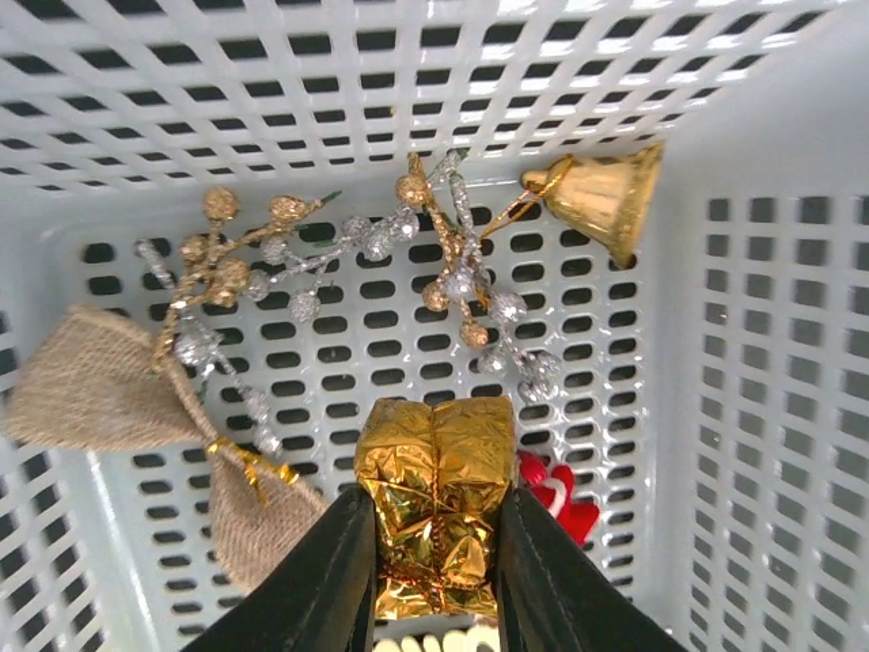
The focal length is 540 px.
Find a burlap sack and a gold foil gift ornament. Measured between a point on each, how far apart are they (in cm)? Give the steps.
Burlap sack: at (88, 393), depth ≈ 14.2 cm
Gold foil gift ornament: at (432, 465), depth ≈ 9.4 cm
Gap in the image plane ≈ 9.3 cm
Depth gap = 14.2 - 9.4 = 4.8 cm
Straight-line distance = √(gap in the image plane² + depth gap²) = √(9.3² + 4.8²) = 10.5 cm
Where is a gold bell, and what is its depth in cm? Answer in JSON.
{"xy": [602, 196], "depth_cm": 14.2}
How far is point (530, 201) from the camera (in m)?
0.148
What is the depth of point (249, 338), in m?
0.163
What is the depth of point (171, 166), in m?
0.128
